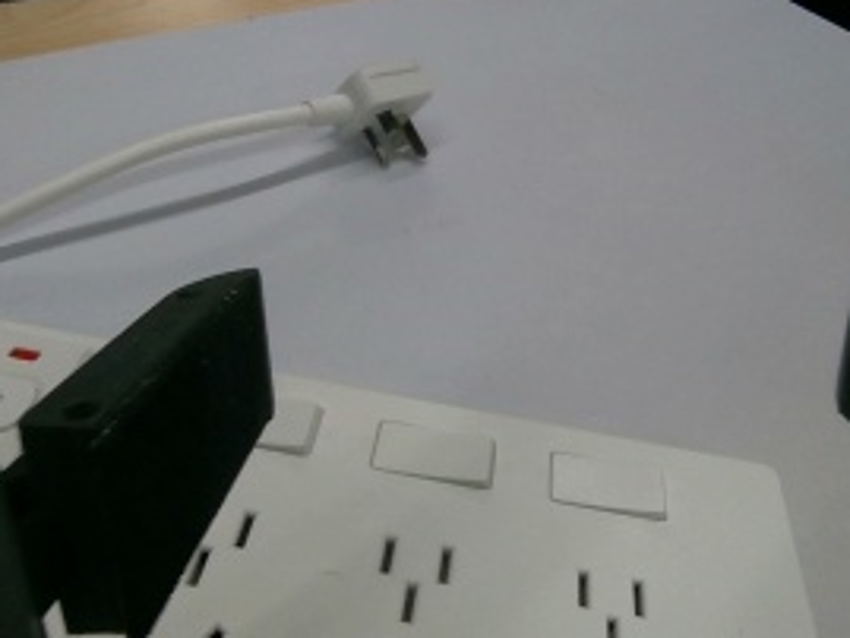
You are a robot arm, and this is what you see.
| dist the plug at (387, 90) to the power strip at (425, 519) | 17 cm |
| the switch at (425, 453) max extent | 3 cm |
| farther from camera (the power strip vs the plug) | The plug |
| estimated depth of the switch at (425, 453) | 17 cm |
